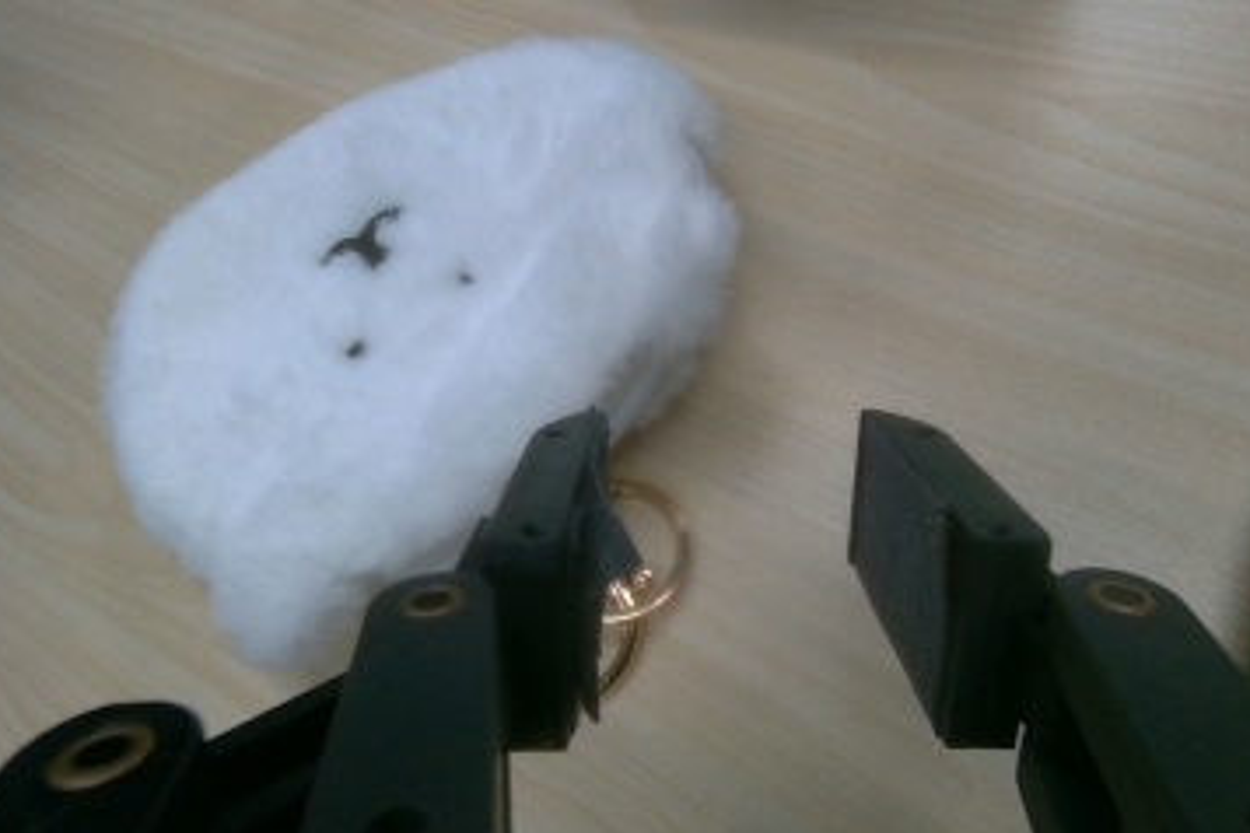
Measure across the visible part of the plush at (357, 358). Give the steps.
Real size ≈ 14.2 cm
Edge pixels: (146, 526), (695, 92)
Size in the image = √((695 - 146)² + (526 - 92)²) = 700 px
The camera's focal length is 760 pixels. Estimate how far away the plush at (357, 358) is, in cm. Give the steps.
Distance from the camera = focal length × real size / size in the image = 760 × 14.2 / 700 = 15.4 cm
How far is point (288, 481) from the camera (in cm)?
13.9
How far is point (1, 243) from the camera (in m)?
0.243
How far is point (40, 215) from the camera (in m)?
0.243
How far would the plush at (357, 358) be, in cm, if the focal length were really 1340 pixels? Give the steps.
Distance from the camera = focal length × real size / size in the image = 1340 × 14.2 / 700 = 27.2 cm
